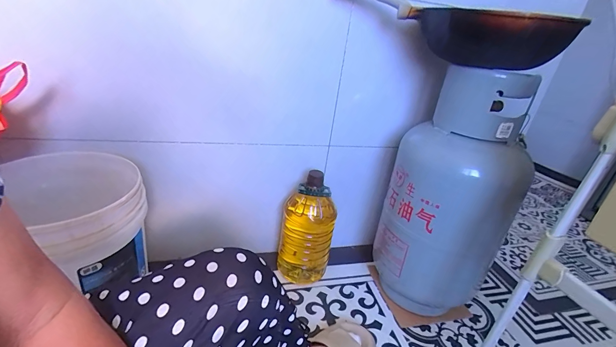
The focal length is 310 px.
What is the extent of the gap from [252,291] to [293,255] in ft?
1.840

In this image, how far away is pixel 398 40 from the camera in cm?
73.9

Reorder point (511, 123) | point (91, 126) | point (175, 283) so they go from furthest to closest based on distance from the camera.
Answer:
point (91, 126) > point (511, 123) > point (175, 283)

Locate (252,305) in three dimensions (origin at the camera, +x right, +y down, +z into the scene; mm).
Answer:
(-68, 161, 382)

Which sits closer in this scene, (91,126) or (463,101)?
(463,101)

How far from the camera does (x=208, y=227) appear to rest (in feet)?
2.936

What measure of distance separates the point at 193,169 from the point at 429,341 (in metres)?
0.787

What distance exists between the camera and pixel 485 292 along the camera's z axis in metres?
1.028

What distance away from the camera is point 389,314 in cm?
89.7

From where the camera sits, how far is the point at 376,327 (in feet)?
2.815

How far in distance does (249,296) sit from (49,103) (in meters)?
0.711

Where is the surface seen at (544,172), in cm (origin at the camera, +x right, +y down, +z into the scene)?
(134.8, -0.7, 178.7)

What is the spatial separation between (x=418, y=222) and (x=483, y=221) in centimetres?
15.0

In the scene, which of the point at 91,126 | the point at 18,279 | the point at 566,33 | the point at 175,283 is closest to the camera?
the point at 18,279

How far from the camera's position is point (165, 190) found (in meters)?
0.848

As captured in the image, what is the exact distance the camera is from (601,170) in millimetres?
422

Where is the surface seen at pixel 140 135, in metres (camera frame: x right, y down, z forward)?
(-0.430, -0.098, 0.804)

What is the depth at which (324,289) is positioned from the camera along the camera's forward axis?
3.129ft

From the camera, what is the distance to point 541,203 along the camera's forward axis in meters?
1.591

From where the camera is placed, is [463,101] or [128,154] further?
[128,154]

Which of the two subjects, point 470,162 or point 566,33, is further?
point 470,162

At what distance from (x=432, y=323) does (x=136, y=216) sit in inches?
32.08

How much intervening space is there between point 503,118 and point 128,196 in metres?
0.779
